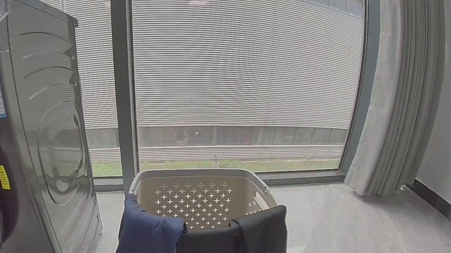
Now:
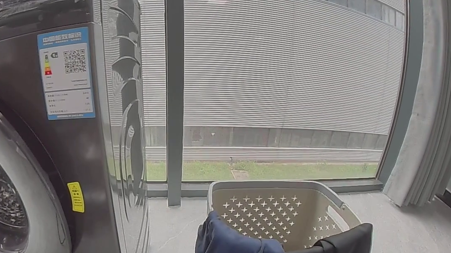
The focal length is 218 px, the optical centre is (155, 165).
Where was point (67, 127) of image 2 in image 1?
out of view
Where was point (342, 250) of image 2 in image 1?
[248, 230]
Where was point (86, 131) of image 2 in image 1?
[3, 128]
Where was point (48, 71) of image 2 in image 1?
out of view
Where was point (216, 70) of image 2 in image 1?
[165, 70]
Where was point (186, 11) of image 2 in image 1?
[135, 17]
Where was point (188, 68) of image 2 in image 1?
[139, 69]
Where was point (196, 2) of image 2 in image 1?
[145, 8]
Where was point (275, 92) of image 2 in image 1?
[224, 88]
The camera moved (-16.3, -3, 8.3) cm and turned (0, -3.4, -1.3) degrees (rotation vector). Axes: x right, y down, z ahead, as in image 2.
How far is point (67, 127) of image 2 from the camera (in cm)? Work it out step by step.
Match in image 1: out of view, so can't triangulate
Depth by eye ≈ 27.0 cm
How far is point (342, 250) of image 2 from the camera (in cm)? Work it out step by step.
Match in image 1: (248, 230)
Lens distortion: too large to triangulate
Depth by eye ≈ 35.1 cm
